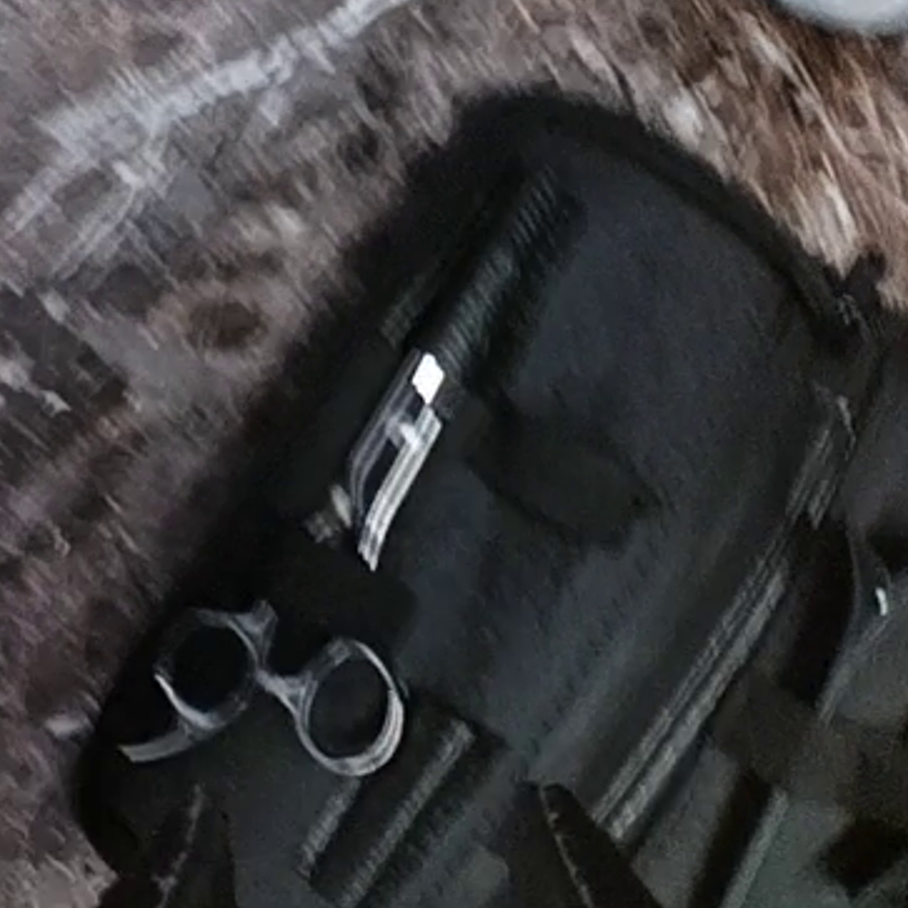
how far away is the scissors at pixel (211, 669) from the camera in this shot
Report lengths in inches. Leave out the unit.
7.3
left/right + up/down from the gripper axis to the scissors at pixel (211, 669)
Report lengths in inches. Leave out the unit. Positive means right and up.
(-1.4, -1.9)
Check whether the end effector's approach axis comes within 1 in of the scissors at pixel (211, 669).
No
